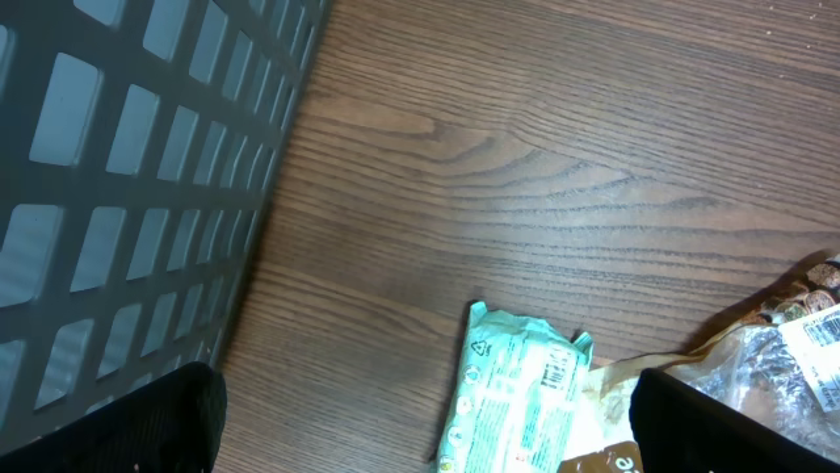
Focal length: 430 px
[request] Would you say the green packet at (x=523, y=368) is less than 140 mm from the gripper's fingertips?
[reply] no
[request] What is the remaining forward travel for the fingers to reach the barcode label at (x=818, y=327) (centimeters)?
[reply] About 11.8 cm along the axis.
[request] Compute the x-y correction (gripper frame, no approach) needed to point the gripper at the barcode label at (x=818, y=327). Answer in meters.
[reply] Move the gripper 0.220 m right and 0.076 m down.
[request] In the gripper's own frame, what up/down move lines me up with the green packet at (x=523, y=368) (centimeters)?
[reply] The up/down offset of the green packet at (x=523, y=368) from the tool axis, in gripper coordinates, is 11.3 cm down.
